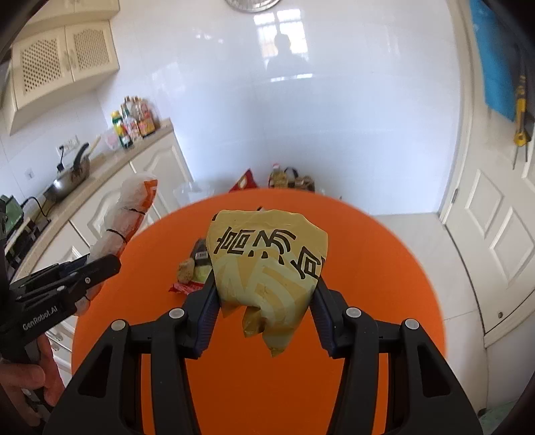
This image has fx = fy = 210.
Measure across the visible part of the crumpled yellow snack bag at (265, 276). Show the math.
Physical span ≈ 5.6 cm
Edges: (208, 253), (311, 295)
Span in pixels = √((311 - 208)² + (295 - 253)²) = 111 px
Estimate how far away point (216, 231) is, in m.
0.12
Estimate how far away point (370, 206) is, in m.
1.26
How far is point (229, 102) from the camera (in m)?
0.99
